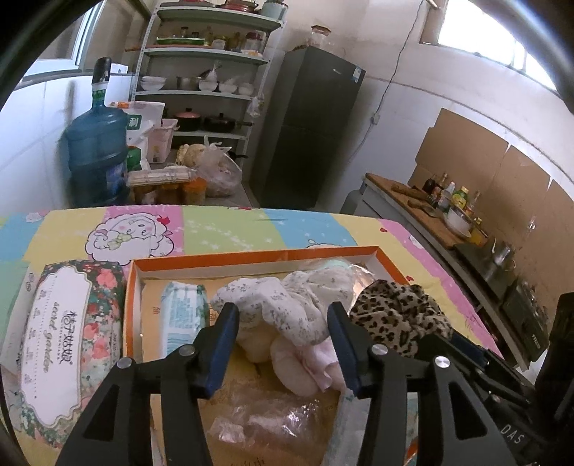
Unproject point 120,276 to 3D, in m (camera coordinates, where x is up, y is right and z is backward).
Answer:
(-0.020, -0.124, -0.131)

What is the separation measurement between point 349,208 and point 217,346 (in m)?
1.432

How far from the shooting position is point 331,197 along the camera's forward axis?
2.126m

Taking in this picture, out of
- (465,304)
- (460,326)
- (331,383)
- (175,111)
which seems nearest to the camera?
(331,383)

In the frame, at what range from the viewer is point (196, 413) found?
48mm

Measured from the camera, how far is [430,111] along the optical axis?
106.3 cm

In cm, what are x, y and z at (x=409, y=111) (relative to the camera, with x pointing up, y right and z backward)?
(105.0, 94.2, -121.6)

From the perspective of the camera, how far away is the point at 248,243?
0.275 meters

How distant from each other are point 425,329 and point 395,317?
0.085 feet

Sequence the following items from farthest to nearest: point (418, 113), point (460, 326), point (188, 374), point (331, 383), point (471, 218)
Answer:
point (418, 113) → point (471, 218) → point (460, 326) → point (331, 383) → point (188, 374)

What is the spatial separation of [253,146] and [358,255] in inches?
75.97

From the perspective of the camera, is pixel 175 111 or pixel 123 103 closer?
pixel 123 103

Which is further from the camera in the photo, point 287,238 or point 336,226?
point 336,226

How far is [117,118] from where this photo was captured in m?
0.484

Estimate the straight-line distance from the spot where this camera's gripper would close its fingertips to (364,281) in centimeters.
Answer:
10.8

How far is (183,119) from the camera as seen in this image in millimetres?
1338

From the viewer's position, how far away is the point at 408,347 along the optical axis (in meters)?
0.125

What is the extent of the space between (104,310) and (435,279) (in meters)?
0.451

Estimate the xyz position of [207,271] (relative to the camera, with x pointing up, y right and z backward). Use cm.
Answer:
(-2.0, -7.4, -20.1)

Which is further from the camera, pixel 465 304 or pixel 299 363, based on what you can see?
pixel 465 304

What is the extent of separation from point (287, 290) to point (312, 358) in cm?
4.5

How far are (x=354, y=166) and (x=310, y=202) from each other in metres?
0.554

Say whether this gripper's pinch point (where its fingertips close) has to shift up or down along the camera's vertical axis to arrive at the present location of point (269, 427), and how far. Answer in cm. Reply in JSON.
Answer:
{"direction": "down", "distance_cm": 6.2}

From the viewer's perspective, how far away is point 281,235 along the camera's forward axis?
30.7 centimetres

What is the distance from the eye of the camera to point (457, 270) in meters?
0.626

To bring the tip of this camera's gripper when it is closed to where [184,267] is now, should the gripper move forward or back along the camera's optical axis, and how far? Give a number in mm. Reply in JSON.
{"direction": "forward", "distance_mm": 57}

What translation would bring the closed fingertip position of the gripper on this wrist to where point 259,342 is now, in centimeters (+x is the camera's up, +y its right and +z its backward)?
(-2.6, -1.7, -0.6)
